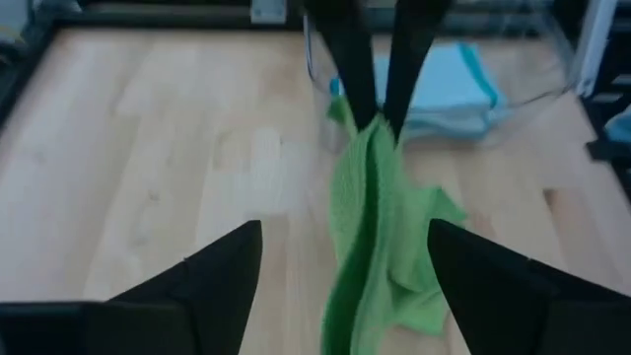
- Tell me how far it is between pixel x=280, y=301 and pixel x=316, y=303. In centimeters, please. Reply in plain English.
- The real-world distance between pixel x=280, y=301 and pixel x=316, y=303 is approximately 3.4 centimeters.
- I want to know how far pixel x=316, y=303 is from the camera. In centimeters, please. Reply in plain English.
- The camera sees pixel x=316, y=303 at a depth of 29.3 centimeters.
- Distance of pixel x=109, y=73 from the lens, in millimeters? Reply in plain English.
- The camera sees pixel x=109, y=73 at a depth of 426 millimeters.
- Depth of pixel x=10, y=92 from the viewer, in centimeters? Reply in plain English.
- In camera coordinates, pixel x=10, y=92 has a depth of 39.5 centimeters.
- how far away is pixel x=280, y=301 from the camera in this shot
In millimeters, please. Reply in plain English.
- Pixel x=280, y=301 appears at a camera distance of 294 millimeters.
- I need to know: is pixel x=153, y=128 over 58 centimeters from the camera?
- No
